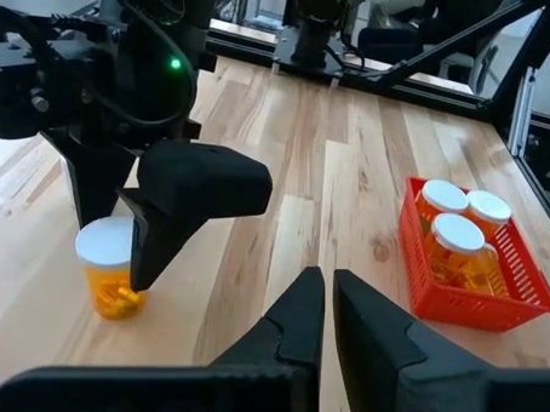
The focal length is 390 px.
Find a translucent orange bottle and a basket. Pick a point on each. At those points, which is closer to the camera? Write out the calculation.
Translucent orange bottle: pixel (442, 199), depth ≈ 37.6 cm
Basket: pixel (445, 303), depth ≈ 32.7 cm
Comparison: 32.7 < 37.6
Closer: basket
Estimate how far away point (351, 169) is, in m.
0.509
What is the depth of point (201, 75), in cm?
61.6
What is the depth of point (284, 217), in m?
0.412
